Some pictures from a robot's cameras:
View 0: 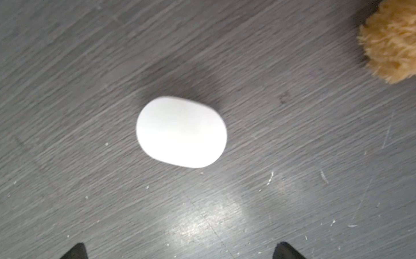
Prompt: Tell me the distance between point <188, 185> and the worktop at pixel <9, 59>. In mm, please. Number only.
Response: 158

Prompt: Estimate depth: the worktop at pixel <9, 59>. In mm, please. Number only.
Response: 122

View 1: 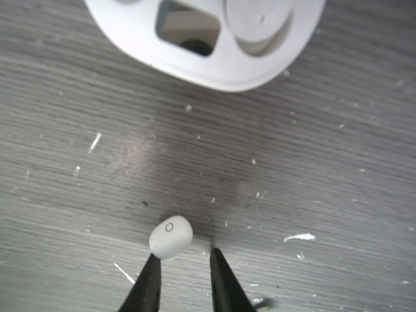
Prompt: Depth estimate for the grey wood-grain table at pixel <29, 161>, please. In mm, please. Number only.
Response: 71

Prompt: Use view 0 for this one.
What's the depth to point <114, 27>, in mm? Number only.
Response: 128

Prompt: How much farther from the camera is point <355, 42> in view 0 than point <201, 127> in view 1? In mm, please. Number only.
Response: 78

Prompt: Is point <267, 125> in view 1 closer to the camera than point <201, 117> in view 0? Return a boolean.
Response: True

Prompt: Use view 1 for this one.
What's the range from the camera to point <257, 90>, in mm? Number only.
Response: 69

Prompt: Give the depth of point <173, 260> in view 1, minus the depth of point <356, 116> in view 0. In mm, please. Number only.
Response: -59

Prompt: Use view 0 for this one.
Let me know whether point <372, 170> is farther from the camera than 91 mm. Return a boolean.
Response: True

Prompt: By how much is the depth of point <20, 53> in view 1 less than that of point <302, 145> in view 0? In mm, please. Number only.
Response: 107

